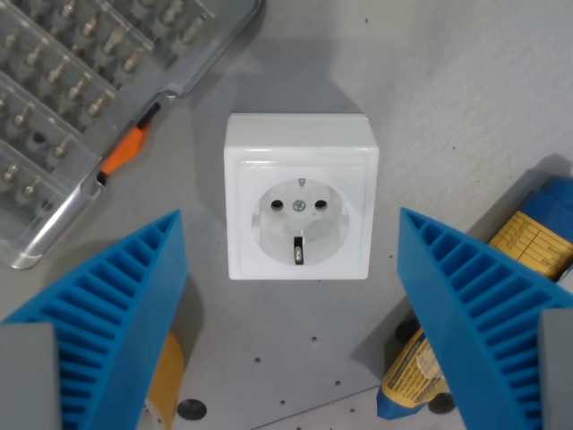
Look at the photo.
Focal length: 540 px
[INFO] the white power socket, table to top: 0.050 meters
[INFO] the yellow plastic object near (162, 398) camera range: 0.268 meters
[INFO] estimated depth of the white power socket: 0.229 meters
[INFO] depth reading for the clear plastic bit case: 0.224 meters
